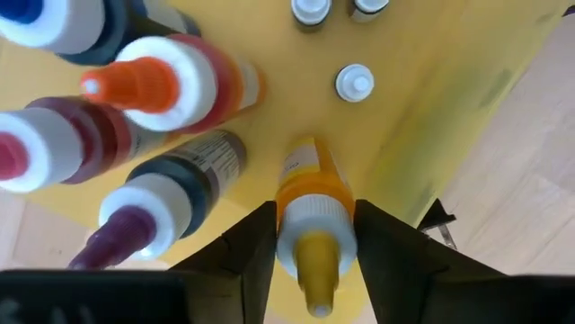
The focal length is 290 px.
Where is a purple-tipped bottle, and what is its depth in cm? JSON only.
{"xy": [127, 234], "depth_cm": 8.6}
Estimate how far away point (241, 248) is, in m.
0.068
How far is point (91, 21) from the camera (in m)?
0.089
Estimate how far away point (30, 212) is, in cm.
21.4
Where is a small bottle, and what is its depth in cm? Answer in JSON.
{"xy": [314, 198], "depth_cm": 9.6}
